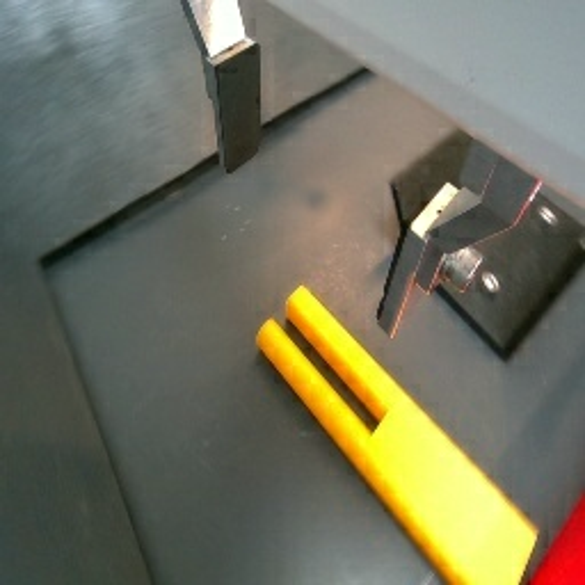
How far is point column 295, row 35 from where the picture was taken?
roughly 315 mm
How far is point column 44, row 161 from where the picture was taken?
roughly 234 mm
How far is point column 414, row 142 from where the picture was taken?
roughly 313 mm
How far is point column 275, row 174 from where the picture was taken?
roughly 290 mm
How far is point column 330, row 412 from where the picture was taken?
roughly 186 mm
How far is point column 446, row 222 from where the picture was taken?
roughly 97 mm
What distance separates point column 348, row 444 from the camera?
roughly 181 mm
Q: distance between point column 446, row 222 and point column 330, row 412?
roughly 110 mm
